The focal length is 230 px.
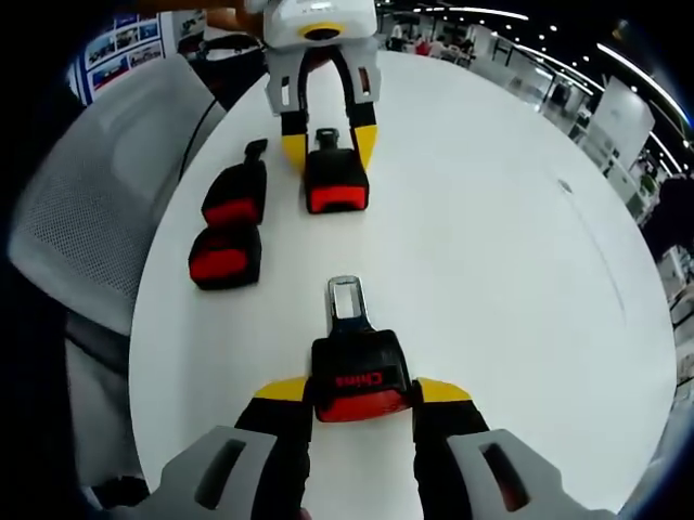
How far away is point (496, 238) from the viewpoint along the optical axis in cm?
19.9

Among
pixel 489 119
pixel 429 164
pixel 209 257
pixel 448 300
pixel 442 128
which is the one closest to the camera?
pixel 209 257

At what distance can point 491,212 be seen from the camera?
0.217 meters

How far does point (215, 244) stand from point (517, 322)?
246 mm

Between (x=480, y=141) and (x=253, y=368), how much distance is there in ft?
1.454

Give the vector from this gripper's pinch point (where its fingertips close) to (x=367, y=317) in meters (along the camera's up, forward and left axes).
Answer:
(0.029, 0.024, -0.004)

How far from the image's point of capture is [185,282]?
0.157 meters

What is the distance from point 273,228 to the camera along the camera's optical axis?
0.188 m

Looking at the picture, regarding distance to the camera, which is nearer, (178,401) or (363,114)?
(178,401)

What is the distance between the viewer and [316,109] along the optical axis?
0.320 meters

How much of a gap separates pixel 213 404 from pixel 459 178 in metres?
0.327

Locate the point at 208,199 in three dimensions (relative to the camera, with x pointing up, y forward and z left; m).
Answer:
(0.057, 0.158, 0.121)

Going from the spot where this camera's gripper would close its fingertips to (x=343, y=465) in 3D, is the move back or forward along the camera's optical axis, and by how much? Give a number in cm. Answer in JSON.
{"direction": "back", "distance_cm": 2.1}

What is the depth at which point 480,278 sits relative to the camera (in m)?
0.175

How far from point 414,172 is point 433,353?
191 millimetres

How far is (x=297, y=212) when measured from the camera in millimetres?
197

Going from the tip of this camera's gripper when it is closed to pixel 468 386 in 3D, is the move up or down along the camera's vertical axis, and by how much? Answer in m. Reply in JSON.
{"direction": "down", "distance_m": 0.022}

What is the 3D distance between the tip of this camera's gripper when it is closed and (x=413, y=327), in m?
0.051

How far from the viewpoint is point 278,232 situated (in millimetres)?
186

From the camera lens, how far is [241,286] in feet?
0.522

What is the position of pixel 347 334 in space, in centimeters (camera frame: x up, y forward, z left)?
(-3.7, 12.5, 0.4)

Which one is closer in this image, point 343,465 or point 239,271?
point 343,465

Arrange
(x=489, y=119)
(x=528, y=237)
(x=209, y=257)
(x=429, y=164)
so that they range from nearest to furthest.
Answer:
(x=209, y=257)
(x=528, y=237)
(x=429, y=164)
(x=489, y=119)

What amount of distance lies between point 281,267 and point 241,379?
8.9 centimetres

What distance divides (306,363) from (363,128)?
8.23 inches

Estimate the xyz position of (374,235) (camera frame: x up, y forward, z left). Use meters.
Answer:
(0.027, 0.189, -0.017)
